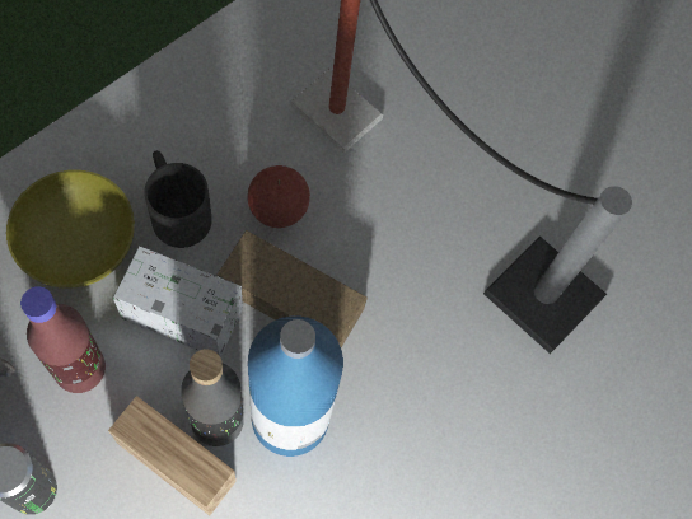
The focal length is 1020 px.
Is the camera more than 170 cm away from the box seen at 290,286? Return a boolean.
false
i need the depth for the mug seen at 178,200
Measured from the camera, the mug seen at 178,200 is 123.0 cm away.
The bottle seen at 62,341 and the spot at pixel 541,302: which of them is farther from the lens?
Measured from the camera, the farther of the bottle seen at 62,341 and the spot at pixel 541,302 is the spot at pixel 541,302.
